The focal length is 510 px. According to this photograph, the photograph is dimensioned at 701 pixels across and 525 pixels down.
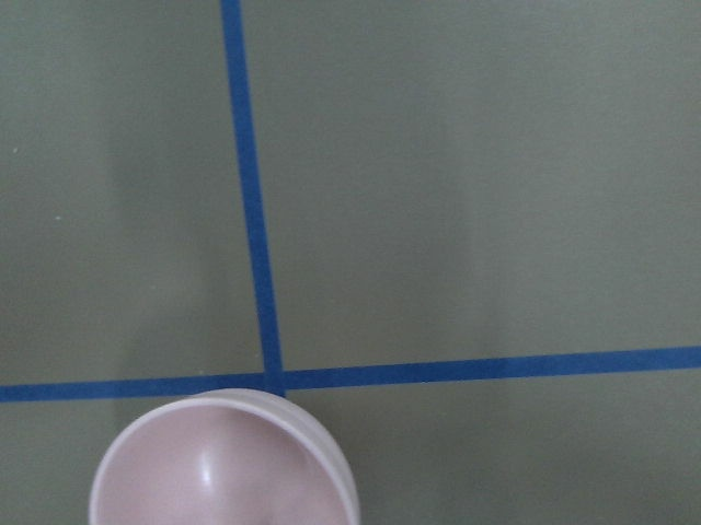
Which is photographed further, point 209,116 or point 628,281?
point 209,116

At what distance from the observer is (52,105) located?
263mm

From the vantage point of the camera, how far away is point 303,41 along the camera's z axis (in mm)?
239

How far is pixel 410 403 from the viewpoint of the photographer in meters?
0.248

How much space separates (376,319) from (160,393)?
12.4cm

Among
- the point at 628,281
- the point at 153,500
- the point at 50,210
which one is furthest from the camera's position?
the point at 50,210

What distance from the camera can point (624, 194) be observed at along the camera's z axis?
8.75 inches

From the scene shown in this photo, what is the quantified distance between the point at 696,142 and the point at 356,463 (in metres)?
0.215

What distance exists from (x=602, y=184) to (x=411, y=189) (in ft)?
0.277

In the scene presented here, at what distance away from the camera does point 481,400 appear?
0.793ft

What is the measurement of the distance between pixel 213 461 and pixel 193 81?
19.2 centimetres

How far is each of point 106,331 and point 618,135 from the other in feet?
0.885

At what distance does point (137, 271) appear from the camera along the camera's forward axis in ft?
0.869

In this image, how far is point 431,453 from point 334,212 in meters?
0.127

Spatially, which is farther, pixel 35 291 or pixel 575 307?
pixel 35 291

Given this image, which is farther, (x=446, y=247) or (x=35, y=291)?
(x=35, y=291)

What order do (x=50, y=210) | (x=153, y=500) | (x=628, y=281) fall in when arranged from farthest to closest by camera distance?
(x=50, y=210), (x=153, y=500), (x=628, y=281)

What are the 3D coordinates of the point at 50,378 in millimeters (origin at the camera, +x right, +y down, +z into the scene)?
(-167, 66, 280)

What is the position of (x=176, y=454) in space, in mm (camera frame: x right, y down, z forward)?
(-87, 97, 252)

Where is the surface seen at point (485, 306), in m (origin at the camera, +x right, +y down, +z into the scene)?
(0.063, 0.022, 0.237)

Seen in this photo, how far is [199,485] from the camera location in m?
0.257

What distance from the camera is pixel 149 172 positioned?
0.258 metres

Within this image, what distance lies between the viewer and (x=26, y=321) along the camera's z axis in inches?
10.99
